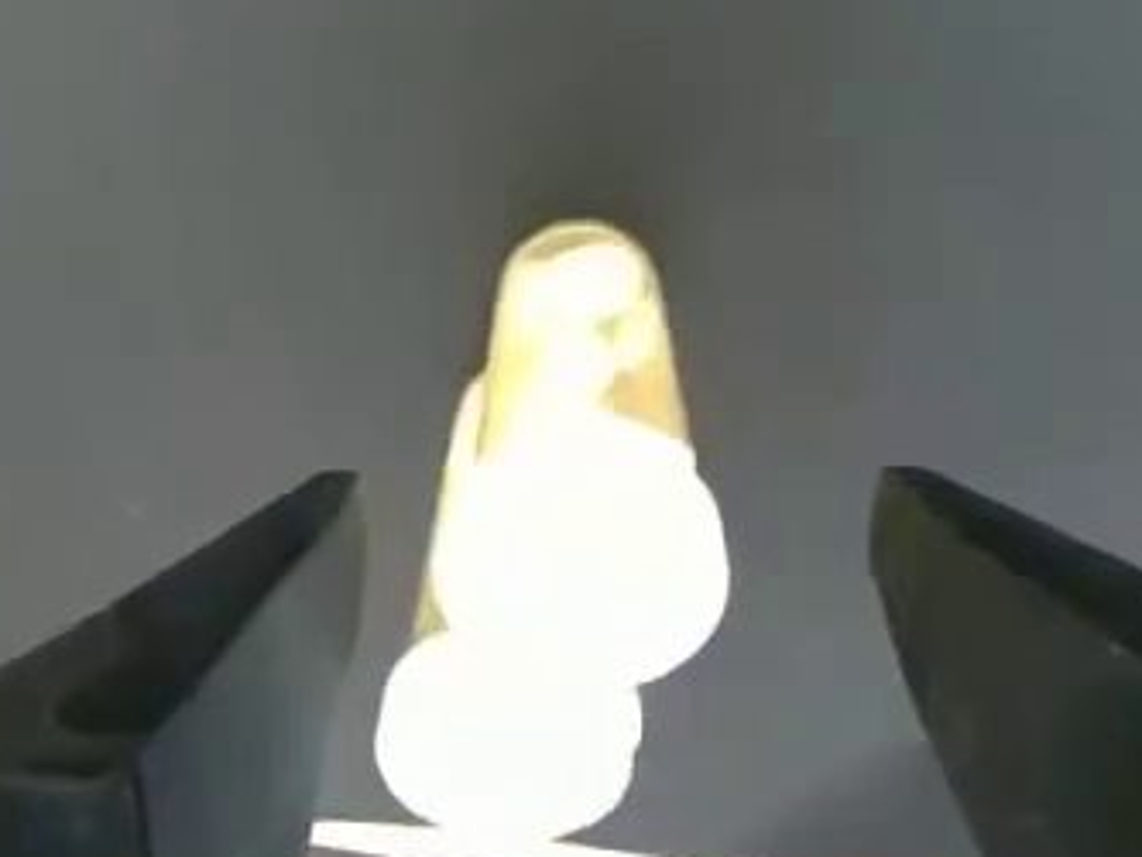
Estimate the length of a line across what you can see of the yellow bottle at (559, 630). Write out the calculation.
True size ≈ 7.1 cm
Endpoints: (507, 832), (654, 265)
Size in the image = √((654 - 507)² + (832 - 265)²) = 586 px
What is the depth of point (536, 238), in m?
0.150
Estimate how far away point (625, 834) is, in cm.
21.6
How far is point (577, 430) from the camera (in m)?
0.109
